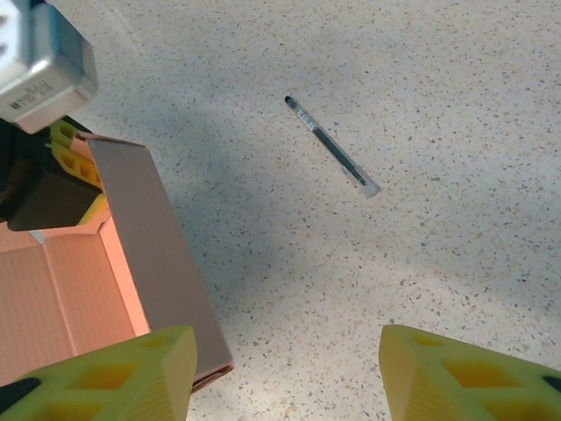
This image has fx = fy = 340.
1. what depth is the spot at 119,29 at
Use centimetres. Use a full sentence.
The z-distance from the camera to the spot at 119,29 is 48.0 cm.
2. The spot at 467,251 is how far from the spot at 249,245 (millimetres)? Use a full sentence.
The segment joining the spot at 249,245 and the spot at 467,251 has a length of 183 mm.
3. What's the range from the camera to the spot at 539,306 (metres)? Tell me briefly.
The depth of the spot at 539,306 is 0.247 m.
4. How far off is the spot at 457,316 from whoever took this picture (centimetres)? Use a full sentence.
The spot at 457,316 appears at a camera distance of 25.7 cm.
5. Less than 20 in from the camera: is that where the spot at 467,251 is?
yes
